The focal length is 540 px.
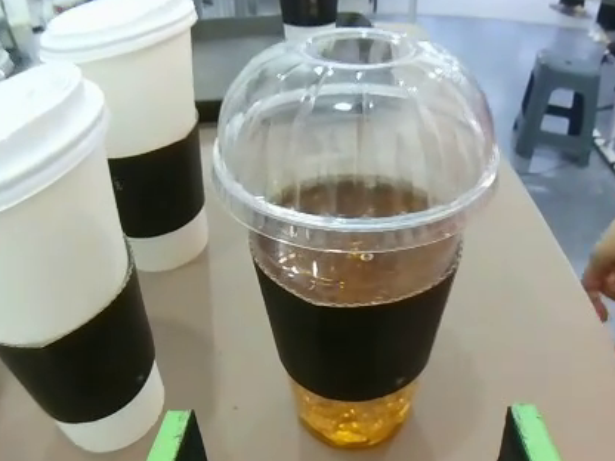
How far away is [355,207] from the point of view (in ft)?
0.456

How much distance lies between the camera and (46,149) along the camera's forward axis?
0.482 ft

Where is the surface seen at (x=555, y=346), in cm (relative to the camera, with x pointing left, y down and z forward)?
(-13.9, 6.5, 27.5)

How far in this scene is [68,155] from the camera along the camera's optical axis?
0.504ft

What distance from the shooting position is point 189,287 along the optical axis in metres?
0.332

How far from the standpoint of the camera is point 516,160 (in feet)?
7.055

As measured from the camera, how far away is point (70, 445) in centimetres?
24.2

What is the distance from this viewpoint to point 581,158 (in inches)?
82.72

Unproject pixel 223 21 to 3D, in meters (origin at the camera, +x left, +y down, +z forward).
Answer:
(0.121, -0.293, 0.708)

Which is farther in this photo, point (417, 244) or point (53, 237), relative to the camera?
point (53, 237)

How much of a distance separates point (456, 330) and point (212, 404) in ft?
0.461

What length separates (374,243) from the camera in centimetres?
13.9

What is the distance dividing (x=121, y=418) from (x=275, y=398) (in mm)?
78

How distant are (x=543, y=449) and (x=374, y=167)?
0.081 m

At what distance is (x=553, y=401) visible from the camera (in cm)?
24.6

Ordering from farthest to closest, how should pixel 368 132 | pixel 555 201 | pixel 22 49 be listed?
pixel 22 49 → pixel 555 201 → pixel 368 132

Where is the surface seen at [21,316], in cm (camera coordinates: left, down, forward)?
(10.3, 2.9, 17.1)

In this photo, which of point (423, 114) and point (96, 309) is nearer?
point (423, 114)

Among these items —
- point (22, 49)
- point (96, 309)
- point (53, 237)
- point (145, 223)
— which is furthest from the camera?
point (22, 49)

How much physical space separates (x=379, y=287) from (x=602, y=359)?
189mm

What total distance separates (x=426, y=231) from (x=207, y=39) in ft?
2.135

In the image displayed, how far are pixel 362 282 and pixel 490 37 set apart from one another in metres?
3.897
